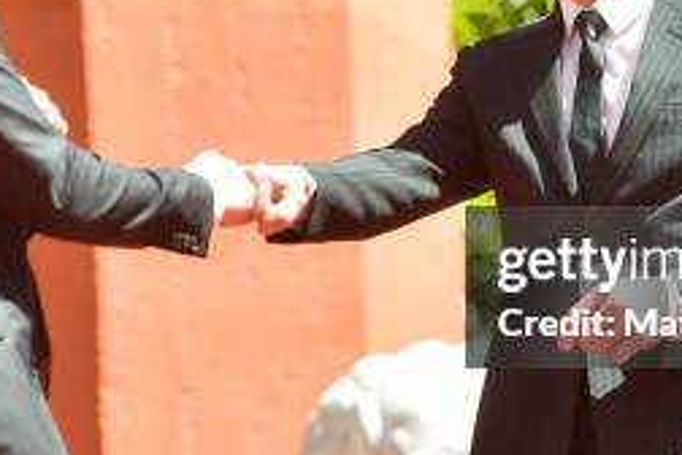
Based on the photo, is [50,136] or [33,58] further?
[33,58]

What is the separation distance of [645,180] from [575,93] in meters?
0.24

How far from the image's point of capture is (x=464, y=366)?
376 inches

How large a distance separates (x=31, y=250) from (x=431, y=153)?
7.56ft

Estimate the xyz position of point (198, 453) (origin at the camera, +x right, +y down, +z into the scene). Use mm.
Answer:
(-217, 345, 9750)

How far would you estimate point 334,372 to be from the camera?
32.5 feet

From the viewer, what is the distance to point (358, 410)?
376 inches

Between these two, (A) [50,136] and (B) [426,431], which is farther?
(B) [426,431]

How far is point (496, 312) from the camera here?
729 centimetres

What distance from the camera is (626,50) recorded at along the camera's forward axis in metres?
7.26

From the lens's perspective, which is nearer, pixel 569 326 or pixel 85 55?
pixel 569 326

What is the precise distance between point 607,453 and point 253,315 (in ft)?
10.2

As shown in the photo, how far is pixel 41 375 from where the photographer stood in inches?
266

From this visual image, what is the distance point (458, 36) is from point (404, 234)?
14.5 ft

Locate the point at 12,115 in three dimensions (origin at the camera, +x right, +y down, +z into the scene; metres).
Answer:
(-0.34, -0.11, 6.53)

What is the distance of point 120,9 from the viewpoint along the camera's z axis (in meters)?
9.91

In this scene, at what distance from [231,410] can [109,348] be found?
0.72 feet

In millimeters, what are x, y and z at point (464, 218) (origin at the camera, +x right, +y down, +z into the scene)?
(206, -16, 10667)

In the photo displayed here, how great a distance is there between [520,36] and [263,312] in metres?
2.46

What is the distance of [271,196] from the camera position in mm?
7610

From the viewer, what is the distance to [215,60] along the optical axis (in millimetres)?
9973
